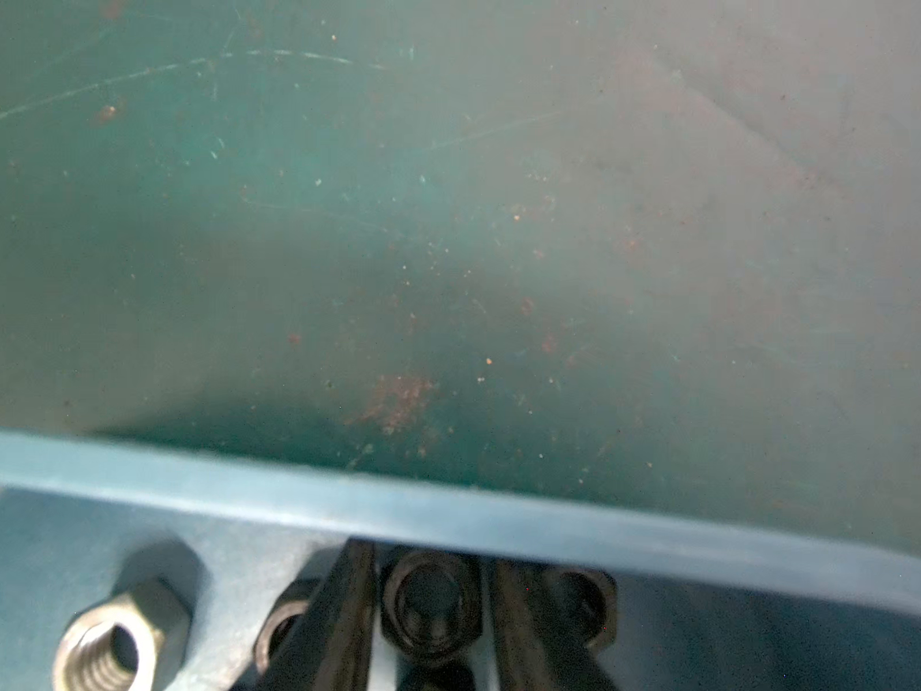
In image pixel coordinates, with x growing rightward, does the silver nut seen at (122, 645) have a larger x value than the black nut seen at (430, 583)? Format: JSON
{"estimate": "no"}
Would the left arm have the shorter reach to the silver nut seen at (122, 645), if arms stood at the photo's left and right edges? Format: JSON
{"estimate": "yes"}
